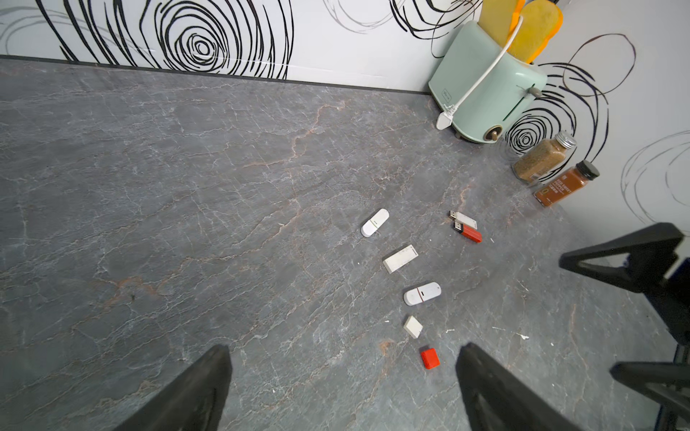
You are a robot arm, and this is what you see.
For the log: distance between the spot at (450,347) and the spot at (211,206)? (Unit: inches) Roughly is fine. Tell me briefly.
Roughly 13 inches.
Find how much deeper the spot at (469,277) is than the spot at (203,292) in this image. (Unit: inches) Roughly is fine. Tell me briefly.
Around 5 inches deeper.
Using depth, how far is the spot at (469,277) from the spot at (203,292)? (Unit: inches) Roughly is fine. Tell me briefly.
Just about 14 inches.
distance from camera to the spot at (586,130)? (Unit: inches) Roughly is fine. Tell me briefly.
23 inches from the camera.
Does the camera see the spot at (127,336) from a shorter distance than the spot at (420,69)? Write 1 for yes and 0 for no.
1
